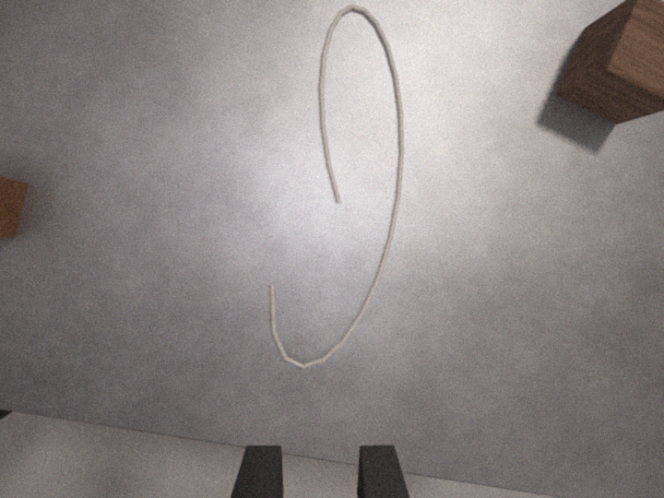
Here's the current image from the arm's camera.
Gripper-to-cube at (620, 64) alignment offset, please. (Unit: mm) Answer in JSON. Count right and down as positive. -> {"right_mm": 185, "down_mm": -91}
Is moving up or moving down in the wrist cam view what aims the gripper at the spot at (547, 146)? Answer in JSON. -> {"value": "up"}
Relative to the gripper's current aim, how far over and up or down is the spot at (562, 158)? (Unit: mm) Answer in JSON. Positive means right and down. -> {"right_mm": 179, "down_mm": -26}
